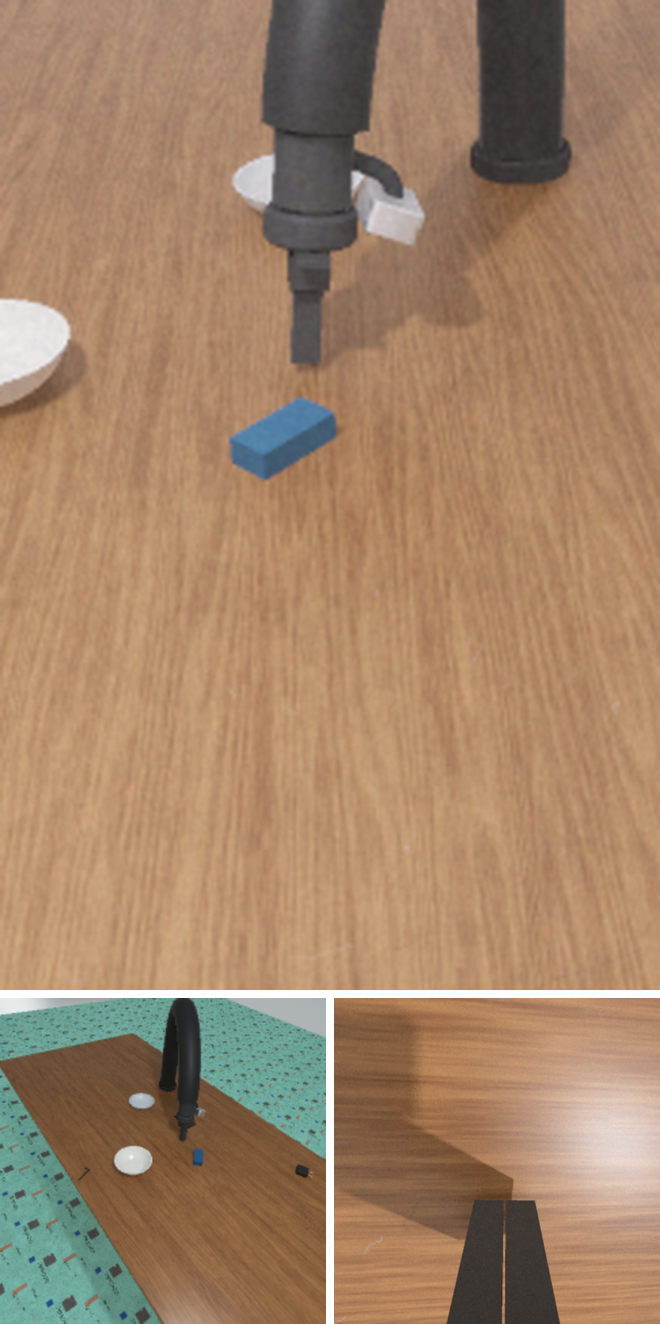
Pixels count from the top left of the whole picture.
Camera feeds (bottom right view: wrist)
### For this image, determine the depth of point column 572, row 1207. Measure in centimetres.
11.7 centimetres

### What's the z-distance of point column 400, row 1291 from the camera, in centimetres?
12.1 centimetres

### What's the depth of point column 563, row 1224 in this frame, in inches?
4.7 inches

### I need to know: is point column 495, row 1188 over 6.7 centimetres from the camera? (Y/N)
Y

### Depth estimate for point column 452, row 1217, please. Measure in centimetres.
11.2 centimetres

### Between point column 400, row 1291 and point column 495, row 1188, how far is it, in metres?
0.049 metres

